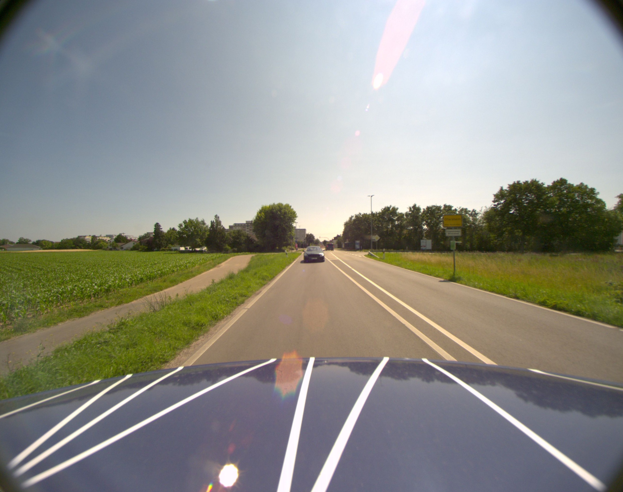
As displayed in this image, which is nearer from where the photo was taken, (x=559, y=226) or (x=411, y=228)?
(x=559, y=226)

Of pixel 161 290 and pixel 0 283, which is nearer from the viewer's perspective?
pixel 161 290

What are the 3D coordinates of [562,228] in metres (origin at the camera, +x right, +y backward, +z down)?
(46.68, -40.84, -3.75)

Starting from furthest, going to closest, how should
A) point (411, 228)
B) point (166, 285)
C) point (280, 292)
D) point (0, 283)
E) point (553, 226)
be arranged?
point (411, 228) > point (553, 226) > point (0, 283) > point (166, 285) > point (280, 292)

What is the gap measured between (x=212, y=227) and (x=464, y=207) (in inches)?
3034

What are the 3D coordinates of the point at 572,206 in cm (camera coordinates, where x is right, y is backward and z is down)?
(4466, -3766, -727)

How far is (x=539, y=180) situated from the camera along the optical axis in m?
40.2

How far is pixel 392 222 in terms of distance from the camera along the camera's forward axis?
59.1 meters

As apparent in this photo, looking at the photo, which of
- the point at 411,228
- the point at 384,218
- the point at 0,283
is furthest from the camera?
the point at 411,228

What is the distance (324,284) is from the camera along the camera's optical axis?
9214mm

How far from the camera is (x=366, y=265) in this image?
1713 centimetres

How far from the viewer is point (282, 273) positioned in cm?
1297

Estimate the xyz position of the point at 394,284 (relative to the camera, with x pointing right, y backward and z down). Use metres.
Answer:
(3.39, -9.04, 1.50)

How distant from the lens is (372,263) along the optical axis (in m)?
19.1

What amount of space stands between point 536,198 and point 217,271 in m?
53.3

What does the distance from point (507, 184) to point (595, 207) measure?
479 inches

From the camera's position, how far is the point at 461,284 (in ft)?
29.0

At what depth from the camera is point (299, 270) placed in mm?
14496

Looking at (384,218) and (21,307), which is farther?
(384,218)

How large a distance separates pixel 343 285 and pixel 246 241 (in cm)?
6096

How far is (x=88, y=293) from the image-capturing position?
9657 mm

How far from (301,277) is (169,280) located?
27.3ft

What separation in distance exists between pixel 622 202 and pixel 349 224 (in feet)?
174
